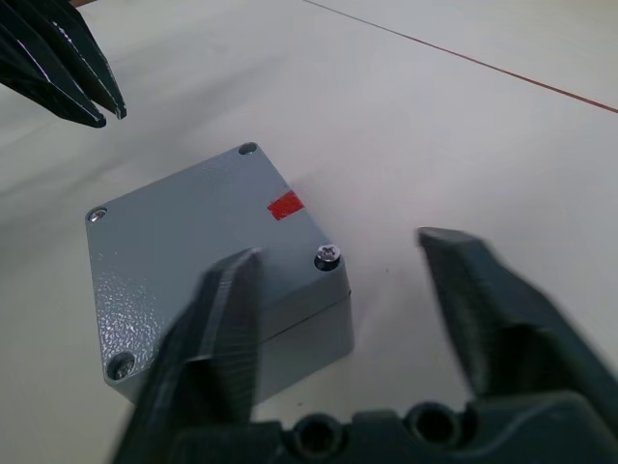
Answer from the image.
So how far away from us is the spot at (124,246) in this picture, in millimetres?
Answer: 121 mm
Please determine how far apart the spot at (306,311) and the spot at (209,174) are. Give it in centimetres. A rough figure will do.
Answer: 6 cm
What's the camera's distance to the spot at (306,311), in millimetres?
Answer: 111 mm
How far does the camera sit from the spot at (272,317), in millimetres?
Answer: 105 mm
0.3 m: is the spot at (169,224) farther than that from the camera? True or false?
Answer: false
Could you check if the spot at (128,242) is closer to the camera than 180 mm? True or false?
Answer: true
